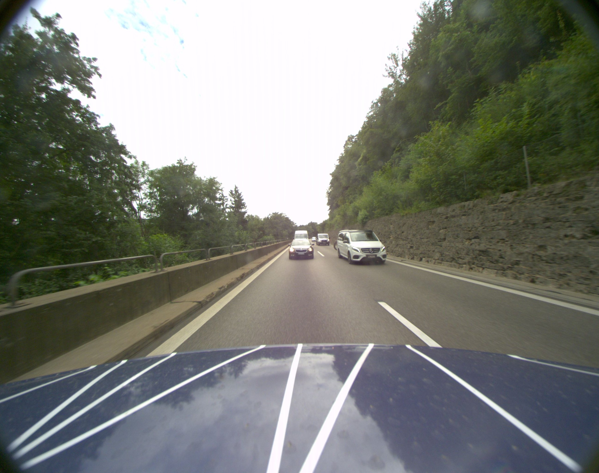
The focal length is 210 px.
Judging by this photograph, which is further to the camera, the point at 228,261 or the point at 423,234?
the point at 423,234

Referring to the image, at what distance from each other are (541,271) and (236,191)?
160 feet

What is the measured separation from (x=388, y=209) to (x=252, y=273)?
13153 millimetres

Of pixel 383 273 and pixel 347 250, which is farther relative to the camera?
pixel 347 250

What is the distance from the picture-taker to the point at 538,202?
6122 millimetres

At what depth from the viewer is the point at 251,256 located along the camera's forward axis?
12539mm

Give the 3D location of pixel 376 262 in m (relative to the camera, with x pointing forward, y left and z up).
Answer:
(12.63, -4.57, -1.40)

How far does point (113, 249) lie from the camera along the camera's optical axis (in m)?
9.32

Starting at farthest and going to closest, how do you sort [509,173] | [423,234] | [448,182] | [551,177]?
[423,234]
[448,182]
[509,173]
[551,177]

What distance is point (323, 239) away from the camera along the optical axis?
39115 millimetres

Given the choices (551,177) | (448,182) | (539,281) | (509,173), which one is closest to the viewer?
(539,281)

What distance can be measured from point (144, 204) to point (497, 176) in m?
24.8

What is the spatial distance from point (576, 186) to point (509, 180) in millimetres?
2173

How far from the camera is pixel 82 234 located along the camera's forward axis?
30.0 feet

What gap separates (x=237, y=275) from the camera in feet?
28.8

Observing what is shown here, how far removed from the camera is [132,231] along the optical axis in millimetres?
10444

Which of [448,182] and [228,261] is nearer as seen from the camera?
[228,261]

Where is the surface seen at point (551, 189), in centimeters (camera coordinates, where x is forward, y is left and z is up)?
(585, -697, 138)

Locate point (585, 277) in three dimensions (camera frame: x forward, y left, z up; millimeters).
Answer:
(4736, -6423, -869)

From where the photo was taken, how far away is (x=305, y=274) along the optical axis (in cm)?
920

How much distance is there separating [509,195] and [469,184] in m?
2.03

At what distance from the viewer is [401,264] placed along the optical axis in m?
11.7

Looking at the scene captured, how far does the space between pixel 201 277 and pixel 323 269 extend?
599cm
